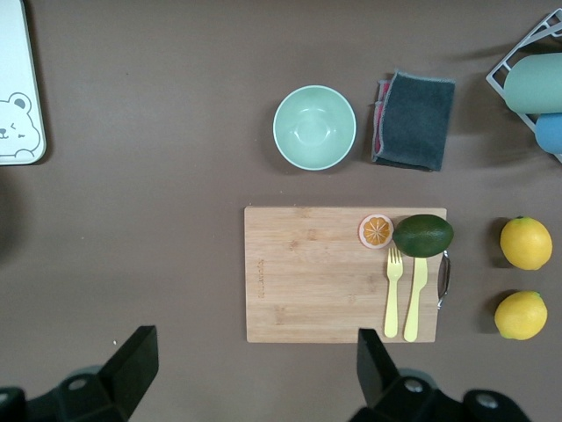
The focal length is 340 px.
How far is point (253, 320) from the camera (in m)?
0.590
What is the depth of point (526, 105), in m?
0.468
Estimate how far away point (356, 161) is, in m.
0.554
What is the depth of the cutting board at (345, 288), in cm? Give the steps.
True size ≈ 23.9 cm
Edge pixels: (345, 207), (345, 342)
Size in the image = 342 - 207 = 135 px
Distance from the camera = focal length · true size / size in the image = 340 · 23.9 / 135 = 60.2 cm
